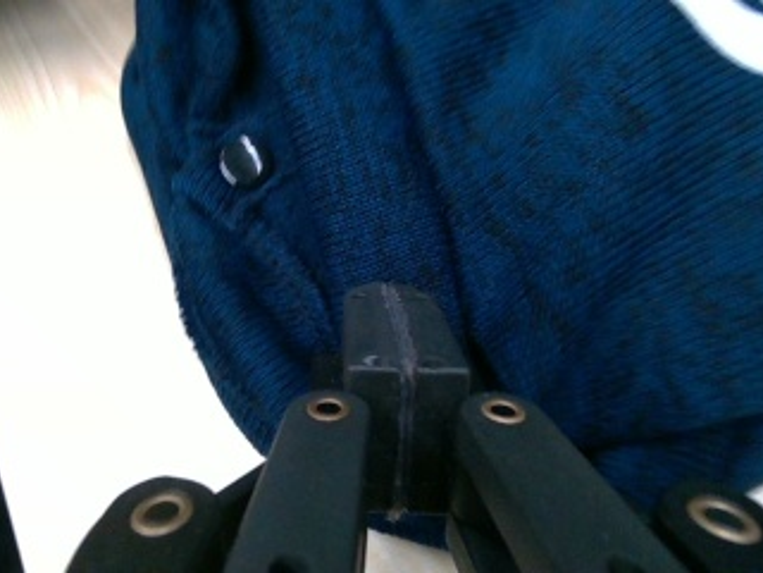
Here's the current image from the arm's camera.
Would shoving the small button at x=242, y=158 rightward bring it closer to the middle of the picture?
=> Yes
Suppose the left side of the image were blacked out. Would the part of the garment at x=566, y=180 be hidden?
=> No
